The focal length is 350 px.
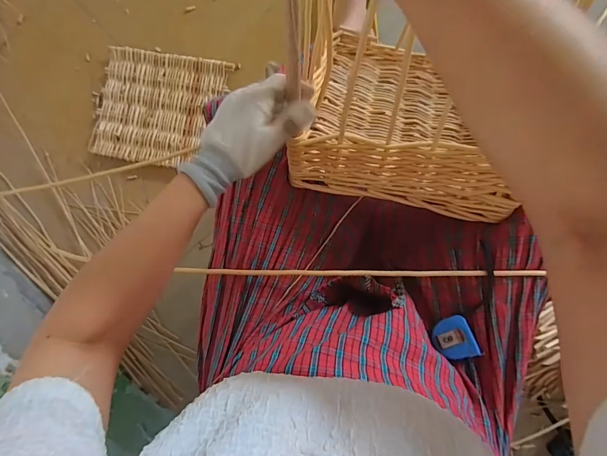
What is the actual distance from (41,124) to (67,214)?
238 mm

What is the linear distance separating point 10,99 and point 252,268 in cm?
87.2

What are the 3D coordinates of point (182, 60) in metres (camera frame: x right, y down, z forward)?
(-0.298, -0.409, 0.865)

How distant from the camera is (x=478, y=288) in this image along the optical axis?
1.522 feet

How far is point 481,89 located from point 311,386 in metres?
0.231

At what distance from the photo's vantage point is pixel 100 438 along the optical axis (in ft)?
0.846

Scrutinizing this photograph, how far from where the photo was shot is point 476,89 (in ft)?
0.683

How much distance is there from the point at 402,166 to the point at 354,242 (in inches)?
7.84

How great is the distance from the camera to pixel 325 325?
1.422 ft

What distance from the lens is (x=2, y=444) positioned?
21.6cm

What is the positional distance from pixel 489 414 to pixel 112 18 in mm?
1125

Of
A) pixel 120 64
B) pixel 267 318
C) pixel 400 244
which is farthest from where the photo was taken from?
pixel 120 64

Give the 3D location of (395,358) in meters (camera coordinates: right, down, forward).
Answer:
(0.104, 0.148, 0.395)

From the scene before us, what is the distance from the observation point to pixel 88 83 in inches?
34.69

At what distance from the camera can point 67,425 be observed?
0.780ft

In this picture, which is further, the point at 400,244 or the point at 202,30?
the point at 202,30

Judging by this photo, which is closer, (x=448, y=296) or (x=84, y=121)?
(x=448, y=296)

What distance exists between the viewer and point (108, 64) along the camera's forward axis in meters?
0.862

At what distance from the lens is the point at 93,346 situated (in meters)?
0.309

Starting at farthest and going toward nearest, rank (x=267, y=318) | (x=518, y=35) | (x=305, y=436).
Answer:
1. (x=267, y=318)
2. (x=305, y=436)
3. (x=518, y=35)

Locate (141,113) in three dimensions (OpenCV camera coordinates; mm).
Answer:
(-408, -287, 876)

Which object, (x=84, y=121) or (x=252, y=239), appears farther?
(x=84, y=121)

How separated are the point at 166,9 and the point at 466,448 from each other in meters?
1.053
